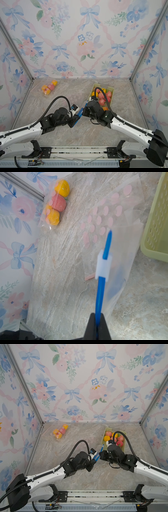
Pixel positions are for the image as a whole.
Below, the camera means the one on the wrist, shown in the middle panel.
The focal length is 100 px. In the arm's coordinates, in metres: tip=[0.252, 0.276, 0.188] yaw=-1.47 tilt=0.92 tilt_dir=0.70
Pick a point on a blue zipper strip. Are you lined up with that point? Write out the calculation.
Blue zipper strip: pixel (99, 292)
Spot straight below the gripper: (145, 301)
Error right in the image ~ 0.010 m, after correcting for the viewing angle (in raw pixels, the point is left of the landing spot)
Error up in the image ~ 0.023 m
Image right, in the arm's axes = (cos(yaw), sin(yaw)) = (cos(-1.47), sin(-1.47)) = (0.101, -0.995)
Image up, in the arm's axes = (-sin(yaw), cos(yaw)) = (0.995, 0.101)
Move = error right * image right + error up * image up = 0.010 * (0.101, -0.995) + 0.023 * (0.995, 0.101) = (0.024, -0.008) m
New position = tip + move = (0.252, 0.276) + (0.024, -0.008) = (0.276, 0.268) m
Length of the move = sqrt(0.024**2 + (-0.008)**2) = 0.025 m
Lined up (within 0.02 m)? 0.025 >= 0.02, so no
